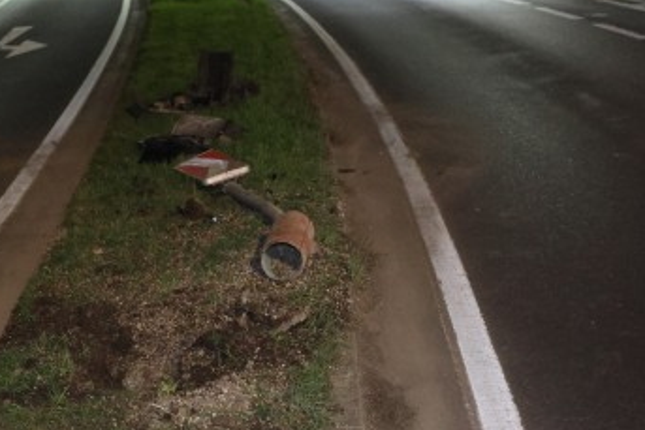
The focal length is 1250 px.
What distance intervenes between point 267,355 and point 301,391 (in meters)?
0.46

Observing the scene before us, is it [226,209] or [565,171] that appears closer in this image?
[226,209]

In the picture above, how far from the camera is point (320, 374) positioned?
5.04 meters

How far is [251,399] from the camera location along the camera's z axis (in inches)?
190

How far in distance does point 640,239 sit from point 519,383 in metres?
2.44

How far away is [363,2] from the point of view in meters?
24.8

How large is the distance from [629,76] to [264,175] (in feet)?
21.7

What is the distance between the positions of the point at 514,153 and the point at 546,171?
0.74 m

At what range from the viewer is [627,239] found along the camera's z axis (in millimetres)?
7438

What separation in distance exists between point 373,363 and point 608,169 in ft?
14.0

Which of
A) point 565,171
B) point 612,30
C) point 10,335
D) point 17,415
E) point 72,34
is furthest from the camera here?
point 72,34

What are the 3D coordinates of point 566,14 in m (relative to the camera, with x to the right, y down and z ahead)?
(3.99, -3.30, 20.88)

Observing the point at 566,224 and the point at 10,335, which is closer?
the point at 10,335

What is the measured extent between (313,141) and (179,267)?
343cm

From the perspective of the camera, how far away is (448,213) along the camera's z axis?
816cm

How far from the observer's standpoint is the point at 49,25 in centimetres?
2393

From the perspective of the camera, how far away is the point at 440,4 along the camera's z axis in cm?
2351

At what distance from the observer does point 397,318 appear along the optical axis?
6.15m

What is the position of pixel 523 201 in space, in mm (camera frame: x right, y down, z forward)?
(1336, -86, 8438)

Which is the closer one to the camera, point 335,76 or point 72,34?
point 335,76

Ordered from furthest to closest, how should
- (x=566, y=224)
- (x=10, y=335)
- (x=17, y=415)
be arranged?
(x=566, y=224) → (x=10, y=335) → (x=17, y=415)

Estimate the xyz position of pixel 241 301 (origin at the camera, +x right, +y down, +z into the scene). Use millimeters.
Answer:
(-389, 416, 5989)

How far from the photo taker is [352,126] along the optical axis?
11.4 m
